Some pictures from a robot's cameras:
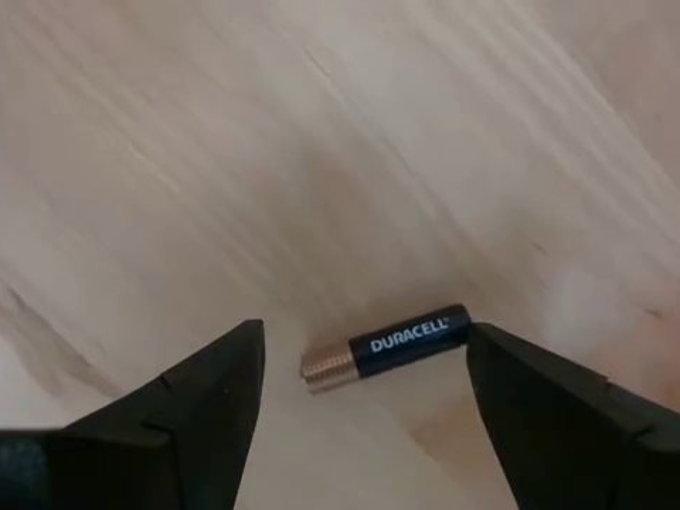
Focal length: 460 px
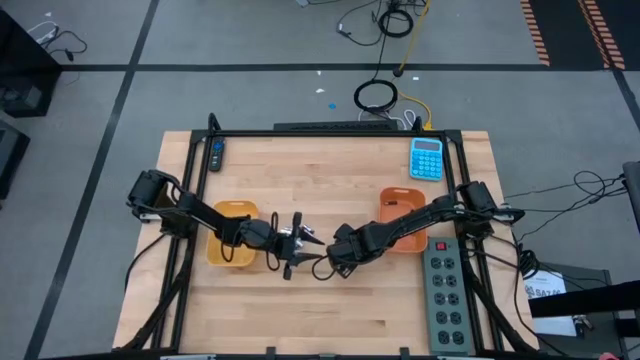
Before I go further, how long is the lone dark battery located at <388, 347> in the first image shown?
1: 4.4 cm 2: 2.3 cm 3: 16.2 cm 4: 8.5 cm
1

